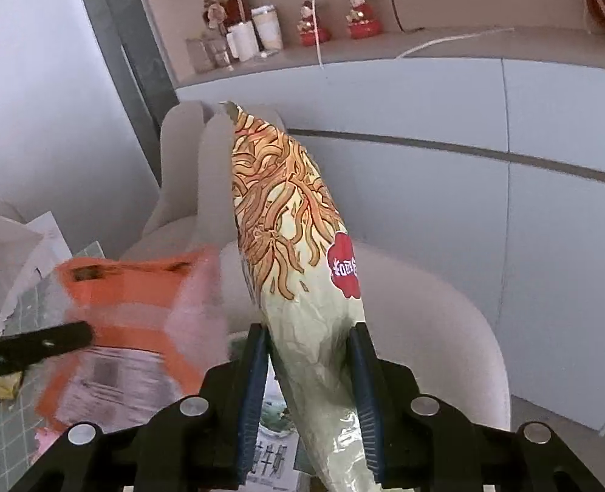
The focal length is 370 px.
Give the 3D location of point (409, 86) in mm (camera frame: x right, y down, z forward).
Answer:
(208, -310, 664)

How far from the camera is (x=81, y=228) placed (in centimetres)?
204.4

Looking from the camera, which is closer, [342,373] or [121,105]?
[342,373]

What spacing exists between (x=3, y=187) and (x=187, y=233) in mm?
1321

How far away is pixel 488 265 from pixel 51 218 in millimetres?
1323

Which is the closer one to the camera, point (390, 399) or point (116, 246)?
point (390, 399)

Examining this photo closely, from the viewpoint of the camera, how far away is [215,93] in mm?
1171

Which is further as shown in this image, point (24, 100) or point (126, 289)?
point (24, 100)

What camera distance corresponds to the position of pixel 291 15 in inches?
43.01

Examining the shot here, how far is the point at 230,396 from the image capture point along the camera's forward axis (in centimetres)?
8.0

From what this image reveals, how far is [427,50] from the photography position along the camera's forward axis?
0.617 m

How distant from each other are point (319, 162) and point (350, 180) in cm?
10.4

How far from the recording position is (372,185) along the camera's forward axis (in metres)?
0.915

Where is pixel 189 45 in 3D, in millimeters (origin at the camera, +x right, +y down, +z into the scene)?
(-456, -799, 1302)

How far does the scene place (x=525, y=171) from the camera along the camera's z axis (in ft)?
1.929

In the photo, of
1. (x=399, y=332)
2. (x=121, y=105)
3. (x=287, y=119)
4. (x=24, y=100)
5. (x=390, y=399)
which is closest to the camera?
(x=390, y=399)

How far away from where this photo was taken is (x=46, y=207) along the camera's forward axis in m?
1.852

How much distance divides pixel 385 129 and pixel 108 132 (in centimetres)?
185.8

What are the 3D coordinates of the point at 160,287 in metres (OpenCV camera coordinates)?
(-0.090, 0.026, 0.224)

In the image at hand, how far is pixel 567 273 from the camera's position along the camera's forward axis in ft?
2.046

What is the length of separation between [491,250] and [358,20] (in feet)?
2.242

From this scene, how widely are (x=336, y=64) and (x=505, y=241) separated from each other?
0.527 metres

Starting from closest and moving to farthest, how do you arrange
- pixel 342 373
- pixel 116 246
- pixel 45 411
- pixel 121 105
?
pixel 342 373 → pixel 45 411 → pixel 121 105 → pixel 116 246
